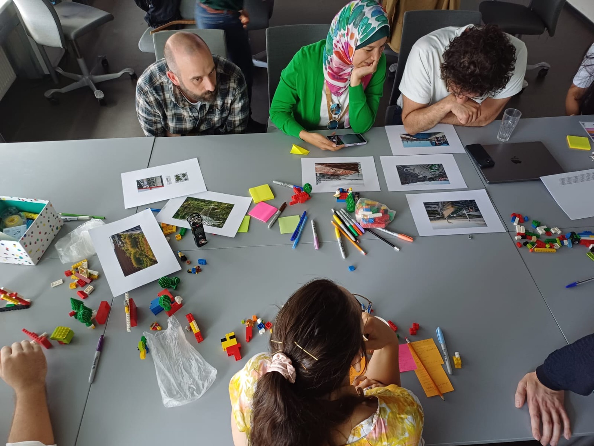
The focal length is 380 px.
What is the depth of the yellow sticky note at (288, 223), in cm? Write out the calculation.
Edges: (278, 219), (299, 219)
Physical size across the line of sight ≈ 8.3 cm
Size in pixels = 299 - 278 = 21 px
Distance = focal length · physical size / size in pixels = 380 · 8.3 / 21 = 150.2 cm
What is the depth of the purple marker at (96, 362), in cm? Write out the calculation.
Edges: (102, 334), (90, 383)
Physical size across the line of sight ≈ 14.9 cm
Size in pixels = √((102 - 90)² + (383 - 334)²) = 50 px
Distance = focal length · physical size / size in pixels = 380 · 14.9 / 50 = 113.2 cm
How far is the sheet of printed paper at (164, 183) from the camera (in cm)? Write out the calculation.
Edges: (122, 191), (202, 174)
Physical size across the line of sight ≈ 34.5 cm
Size in pixels = √((202 - 122)² + (191 - 174)²) = 82 px
Distance = focal length · physical size / size in pixels = 380 · 34.5 / 82 = 159.9 cm
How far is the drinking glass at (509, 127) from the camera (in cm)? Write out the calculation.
Edges: (514, 108), (504, 142)
Physical size across the line of sight ≈ 16.7 cm
Size in pixels = √((514 - 504)² + (142 - 108)²) = 35 px
Distance = focal length · physical size / size in pixels = 380 · 16.7 / 35 = 181.3 cm
